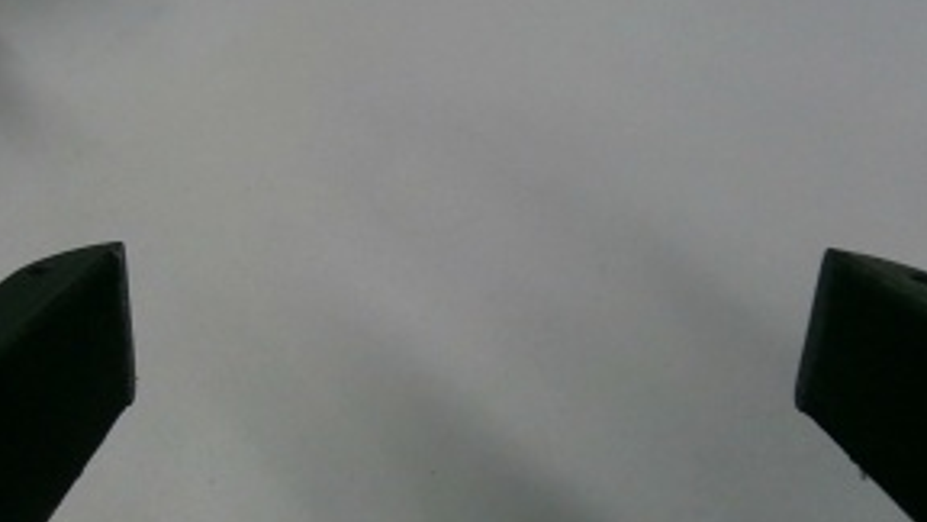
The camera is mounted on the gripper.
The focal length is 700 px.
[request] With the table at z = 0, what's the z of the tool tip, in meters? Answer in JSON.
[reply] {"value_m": 0.066}
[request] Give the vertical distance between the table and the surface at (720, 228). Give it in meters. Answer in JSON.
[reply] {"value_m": 0.000}
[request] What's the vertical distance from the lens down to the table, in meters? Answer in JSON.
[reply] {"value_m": 0.161}
